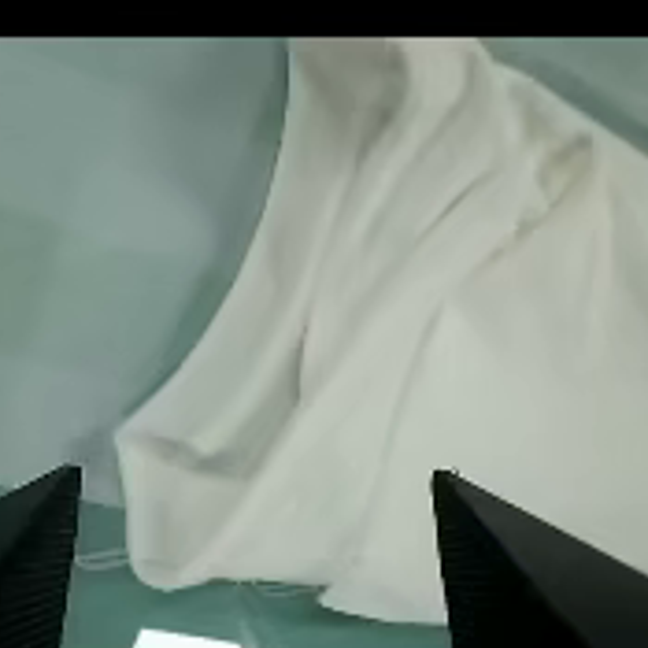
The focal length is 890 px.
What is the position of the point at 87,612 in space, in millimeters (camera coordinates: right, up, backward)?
(-80, -98, -292)

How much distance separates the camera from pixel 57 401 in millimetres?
263

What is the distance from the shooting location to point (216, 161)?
0.26m

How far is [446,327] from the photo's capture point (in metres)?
0.31

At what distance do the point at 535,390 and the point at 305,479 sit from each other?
95 millimetres

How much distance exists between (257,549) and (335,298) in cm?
9.5

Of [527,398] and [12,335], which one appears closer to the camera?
[12,335]

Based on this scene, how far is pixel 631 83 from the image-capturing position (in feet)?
1.02

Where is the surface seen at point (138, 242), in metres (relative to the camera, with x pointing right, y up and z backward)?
(-0.054, 0.024, -0.257)

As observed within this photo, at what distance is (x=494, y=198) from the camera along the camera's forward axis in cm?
30.1

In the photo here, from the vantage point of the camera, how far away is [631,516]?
0.39 metres

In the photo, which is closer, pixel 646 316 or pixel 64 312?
pixel 64 312

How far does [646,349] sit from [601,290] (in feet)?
0.13

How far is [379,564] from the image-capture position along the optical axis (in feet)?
1.11

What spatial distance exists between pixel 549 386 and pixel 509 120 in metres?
0.10

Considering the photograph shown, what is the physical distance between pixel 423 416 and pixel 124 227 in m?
0.13

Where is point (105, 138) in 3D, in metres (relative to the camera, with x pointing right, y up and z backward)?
(-0.060, 0.051, -0.244)

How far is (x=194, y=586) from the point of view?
30.7cm

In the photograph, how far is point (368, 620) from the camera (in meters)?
0.34

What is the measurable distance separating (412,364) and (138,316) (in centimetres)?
9.9

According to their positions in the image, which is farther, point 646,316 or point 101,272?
point 646,316
